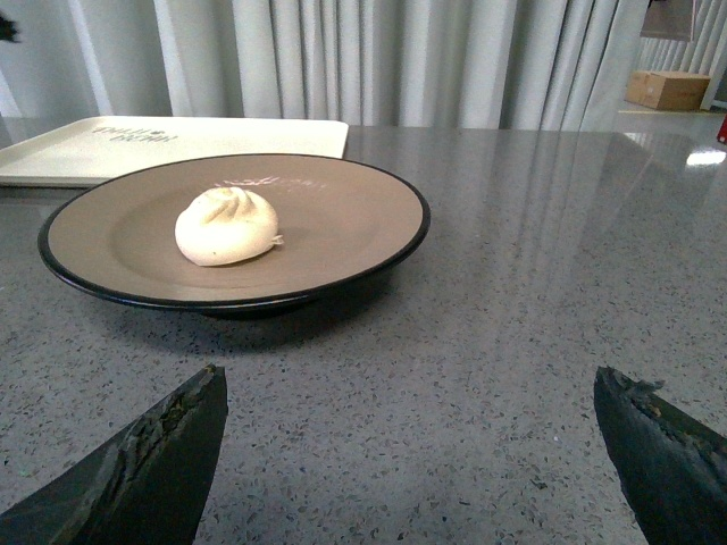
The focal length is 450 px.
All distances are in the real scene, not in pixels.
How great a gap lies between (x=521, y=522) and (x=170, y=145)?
58.0cm

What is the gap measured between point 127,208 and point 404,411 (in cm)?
22.2

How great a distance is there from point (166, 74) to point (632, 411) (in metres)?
0.798

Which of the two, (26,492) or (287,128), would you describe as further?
(287,128)

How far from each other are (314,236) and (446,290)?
97mm

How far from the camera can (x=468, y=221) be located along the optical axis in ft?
1.279

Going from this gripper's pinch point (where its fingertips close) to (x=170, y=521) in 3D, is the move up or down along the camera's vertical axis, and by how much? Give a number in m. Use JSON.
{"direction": "down", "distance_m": 0.020}

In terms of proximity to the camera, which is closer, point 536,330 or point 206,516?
point 206,516

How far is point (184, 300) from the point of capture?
18.7 centimetres

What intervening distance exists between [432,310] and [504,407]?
8.1 cm

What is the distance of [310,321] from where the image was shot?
25.9 cm

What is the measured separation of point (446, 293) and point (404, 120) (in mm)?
503

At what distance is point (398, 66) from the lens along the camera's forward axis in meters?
0.685

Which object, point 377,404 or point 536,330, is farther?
point 536,330

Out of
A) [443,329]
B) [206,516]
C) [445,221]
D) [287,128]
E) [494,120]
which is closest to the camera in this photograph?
[206,516]

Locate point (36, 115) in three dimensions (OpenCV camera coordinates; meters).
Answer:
(-0.526, -0.262, 0.720)

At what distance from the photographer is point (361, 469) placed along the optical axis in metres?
0.175

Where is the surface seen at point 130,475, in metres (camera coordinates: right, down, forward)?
(-0.034, 0.029, 0.066)

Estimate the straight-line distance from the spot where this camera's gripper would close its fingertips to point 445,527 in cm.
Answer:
8.8

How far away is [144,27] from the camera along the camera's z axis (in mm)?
667

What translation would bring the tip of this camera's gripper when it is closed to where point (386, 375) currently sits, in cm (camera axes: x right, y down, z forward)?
(0.3, 2.5, 12.1)

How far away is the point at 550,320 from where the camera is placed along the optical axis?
0.866 feet

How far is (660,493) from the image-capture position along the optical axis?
8.0 cm

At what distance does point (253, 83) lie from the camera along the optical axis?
0.658 metres

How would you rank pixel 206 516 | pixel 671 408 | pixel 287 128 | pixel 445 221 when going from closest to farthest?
pixel 671 408
pixel 206 516
pixel 445 221
pixel 287 128

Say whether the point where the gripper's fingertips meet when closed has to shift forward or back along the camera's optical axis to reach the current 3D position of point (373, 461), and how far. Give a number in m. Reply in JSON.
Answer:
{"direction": "forward", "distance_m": 0.078}

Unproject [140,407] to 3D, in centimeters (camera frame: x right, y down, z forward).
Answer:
(-10.0, 5.8, 20.1)
